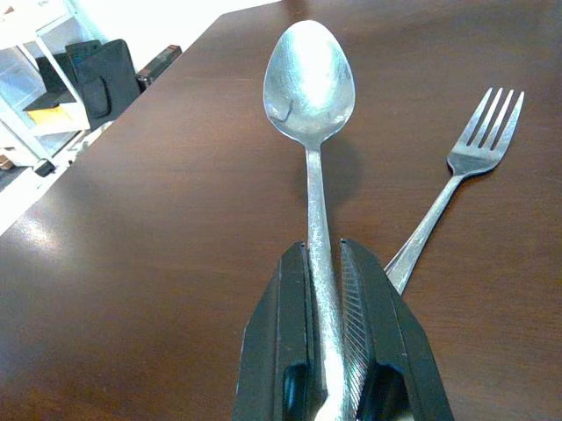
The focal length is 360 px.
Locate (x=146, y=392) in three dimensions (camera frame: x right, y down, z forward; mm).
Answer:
(-51, 71, 134)

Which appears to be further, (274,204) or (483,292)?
(274,204)

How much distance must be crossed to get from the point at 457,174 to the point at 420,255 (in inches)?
1.80

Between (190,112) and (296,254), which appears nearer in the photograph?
(296,254)

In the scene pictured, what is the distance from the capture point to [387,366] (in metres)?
0.065

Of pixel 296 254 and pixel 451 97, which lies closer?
pixel 296 254

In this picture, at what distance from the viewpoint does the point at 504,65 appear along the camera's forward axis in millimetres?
207

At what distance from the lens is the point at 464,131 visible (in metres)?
0.177

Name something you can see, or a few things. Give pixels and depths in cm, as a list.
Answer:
- spoon (309,97): 15.0 cm

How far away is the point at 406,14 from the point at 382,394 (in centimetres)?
32.3

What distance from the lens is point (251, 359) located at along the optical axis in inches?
2.66

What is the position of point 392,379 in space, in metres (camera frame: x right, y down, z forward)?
(0.020, 0.032, 0.064)

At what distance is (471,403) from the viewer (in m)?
0.101

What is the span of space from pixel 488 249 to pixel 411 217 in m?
0.030

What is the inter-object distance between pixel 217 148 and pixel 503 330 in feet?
0.623

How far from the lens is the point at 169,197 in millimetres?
218

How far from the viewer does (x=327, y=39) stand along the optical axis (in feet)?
0.508

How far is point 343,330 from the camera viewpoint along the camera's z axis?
85 millimetres
